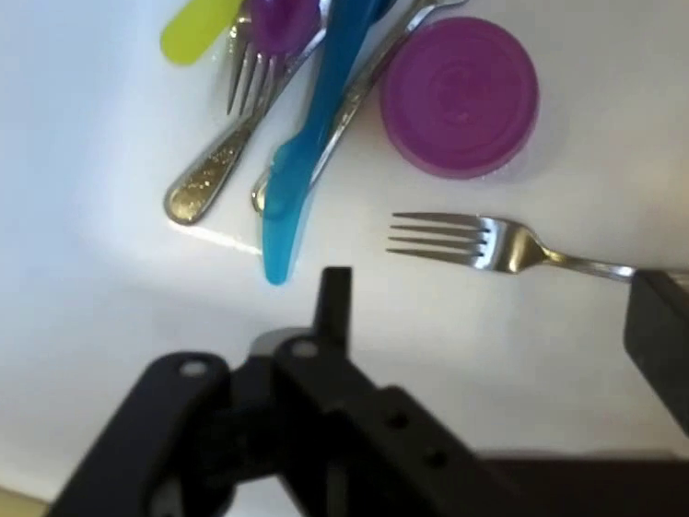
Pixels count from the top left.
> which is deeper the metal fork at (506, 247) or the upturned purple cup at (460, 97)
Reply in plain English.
I'd go with the metal fork.
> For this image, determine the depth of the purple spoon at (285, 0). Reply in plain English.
About 32.1 cm from the camera.
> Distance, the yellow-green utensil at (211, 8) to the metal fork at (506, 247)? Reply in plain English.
Close to 18.9 cm.
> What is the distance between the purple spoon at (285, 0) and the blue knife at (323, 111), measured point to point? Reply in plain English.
I get 5.5 cm.
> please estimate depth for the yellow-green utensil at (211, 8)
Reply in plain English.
About 33.6 cm from the camera.
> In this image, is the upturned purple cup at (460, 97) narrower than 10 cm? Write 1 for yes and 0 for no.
1
